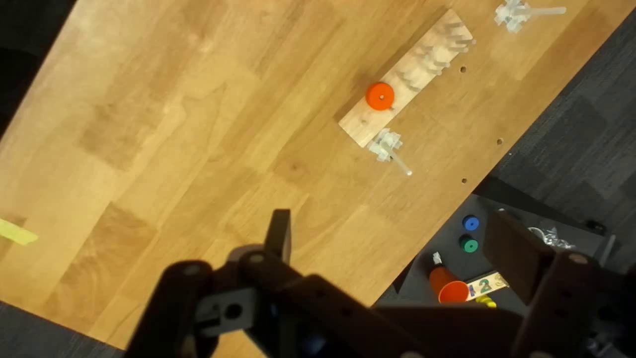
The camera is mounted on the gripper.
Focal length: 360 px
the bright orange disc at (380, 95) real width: 0.04 m
